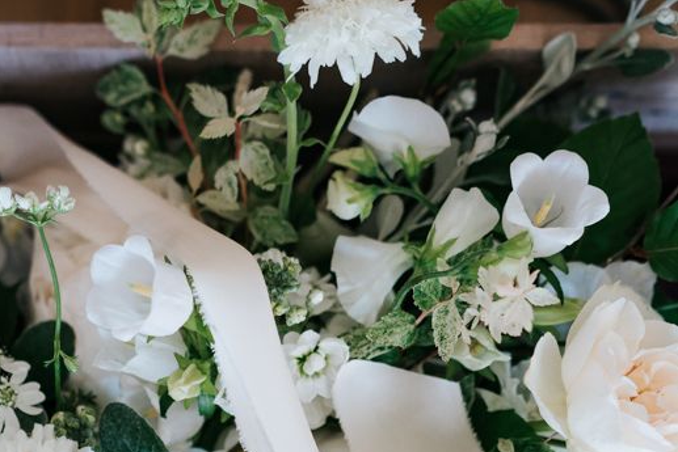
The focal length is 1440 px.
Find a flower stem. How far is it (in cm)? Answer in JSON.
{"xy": [57, 317], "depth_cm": 57.4}
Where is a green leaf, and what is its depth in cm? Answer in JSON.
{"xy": [617, 184], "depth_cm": 62.7}
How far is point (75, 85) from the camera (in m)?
0.682
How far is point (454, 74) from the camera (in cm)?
66.2
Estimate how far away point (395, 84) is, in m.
0.674
